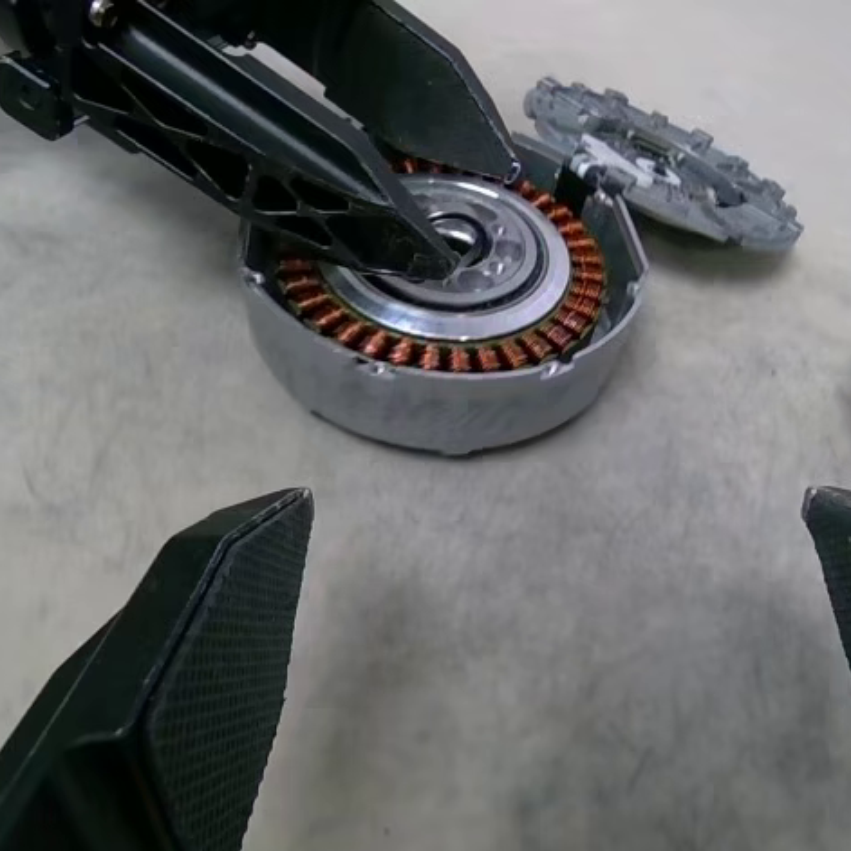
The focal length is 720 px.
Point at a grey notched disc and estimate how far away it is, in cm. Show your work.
Location: (669, 172)
Edge pixels: (526, 104), (801, 232)
Size in the image = sqrt((801 - 526)^2 + (232 - 104)^2) = 303 px
True size: about 8.8 cm
Depth = focal length * true size / size in the image = 720 * 8.8 / 303 = 20.9 cm
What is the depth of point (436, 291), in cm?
15.3
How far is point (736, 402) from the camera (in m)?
0.180
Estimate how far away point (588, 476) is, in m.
0.159
